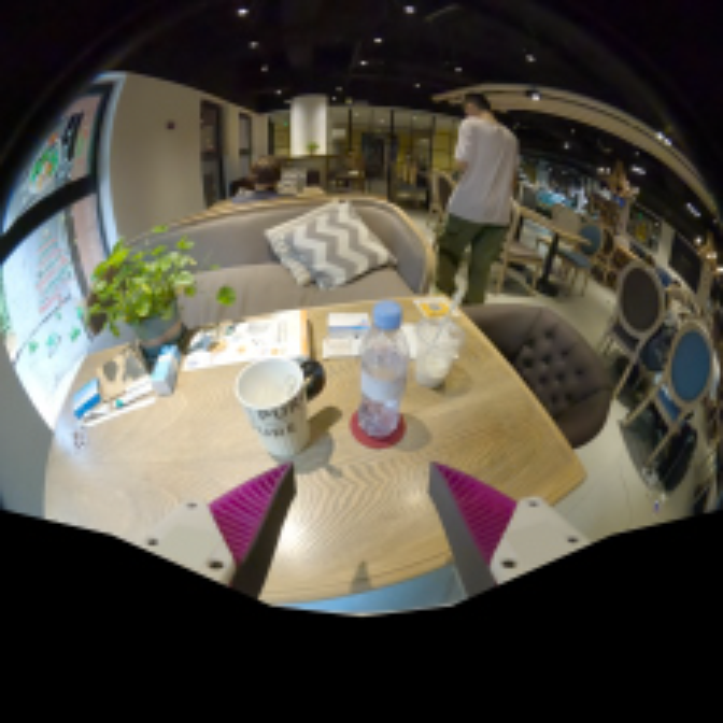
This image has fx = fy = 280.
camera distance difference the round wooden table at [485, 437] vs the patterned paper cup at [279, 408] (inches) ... 4.8
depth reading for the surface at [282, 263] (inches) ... 52.8
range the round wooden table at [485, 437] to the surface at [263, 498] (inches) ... 16.6
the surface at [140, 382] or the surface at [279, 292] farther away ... surface at [279, 292]
